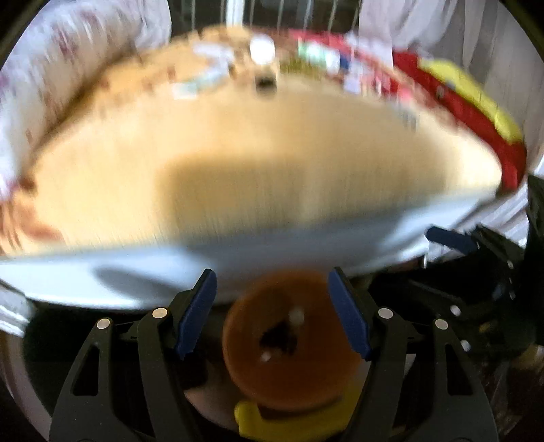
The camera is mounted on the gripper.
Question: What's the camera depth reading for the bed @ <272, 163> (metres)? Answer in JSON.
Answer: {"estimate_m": 0.141}

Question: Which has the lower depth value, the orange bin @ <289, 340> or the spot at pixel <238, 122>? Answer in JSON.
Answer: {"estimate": "spot at pixel <238, 122>"}

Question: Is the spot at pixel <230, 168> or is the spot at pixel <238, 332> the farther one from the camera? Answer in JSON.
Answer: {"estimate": "spot at pixel <238, 332>"}

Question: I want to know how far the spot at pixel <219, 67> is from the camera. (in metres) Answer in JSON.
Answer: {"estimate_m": 0.238}

